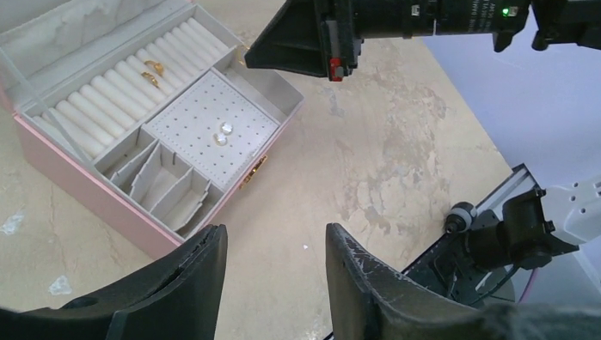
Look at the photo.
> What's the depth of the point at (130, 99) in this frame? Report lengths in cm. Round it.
From the viewpoint of this photo, the point at (130, 99) is 34 centimetres away.
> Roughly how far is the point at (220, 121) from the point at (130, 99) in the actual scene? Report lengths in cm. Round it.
The straight-line distance between the point at (220, 121) and the point at (130, 99) is 9 centimetres.
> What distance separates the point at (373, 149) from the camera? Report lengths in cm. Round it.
The distance from the camera to the point at (373, 149) is 58 centimetres.
